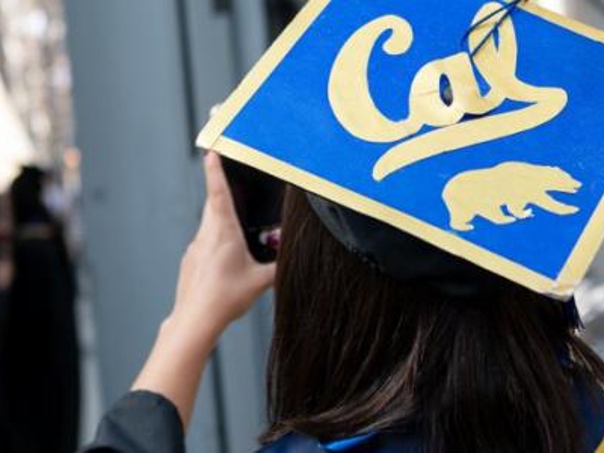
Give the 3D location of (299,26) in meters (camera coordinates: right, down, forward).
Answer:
(0.00, -0.20, 1.82)

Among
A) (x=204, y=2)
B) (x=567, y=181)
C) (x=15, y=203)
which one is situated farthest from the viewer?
(x=15, y=203)

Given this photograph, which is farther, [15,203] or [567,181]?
[15,203]

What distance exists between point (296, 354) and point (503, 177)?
0.29 metres

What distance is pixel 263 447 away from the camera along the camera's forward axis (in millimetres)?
1844

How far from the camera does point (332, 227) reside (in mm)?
1769

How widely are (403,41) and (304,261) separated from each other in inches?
9.5

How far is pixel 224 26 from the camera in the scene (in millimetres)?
3869

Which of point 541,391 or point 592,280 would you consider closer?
point 541,391

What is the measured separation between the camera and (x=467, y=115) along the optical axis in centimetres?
175

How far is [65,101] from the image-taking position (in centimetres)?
3635

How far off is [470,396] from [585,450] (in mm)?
130

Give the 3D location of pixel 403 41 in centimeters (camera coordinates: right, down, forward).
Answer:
(10, -18, 179)

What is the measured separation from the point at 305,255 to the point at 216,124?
0.53ft

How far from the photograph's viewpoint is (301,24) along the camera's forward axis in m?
1.82

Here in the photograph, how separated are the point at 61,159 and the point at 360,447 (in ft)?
123

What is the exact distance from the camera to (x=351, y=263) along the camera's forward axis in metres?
1.78

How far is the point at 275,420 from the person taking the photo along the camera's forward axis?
6.23ft

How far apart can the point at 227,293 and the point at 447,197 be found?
12.3 inches

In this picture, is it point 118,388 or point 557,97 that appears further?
point 118,388

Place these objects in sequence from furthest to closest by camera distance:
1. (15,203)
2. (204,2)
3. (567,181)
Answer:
(15,203)
(204,2)
(567,181)

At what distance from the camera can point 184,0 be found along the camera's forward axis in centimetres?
380

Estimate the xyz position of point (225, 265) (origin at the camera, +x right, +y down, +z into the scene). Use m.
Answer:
(-0.08, 0.04, 1.93)
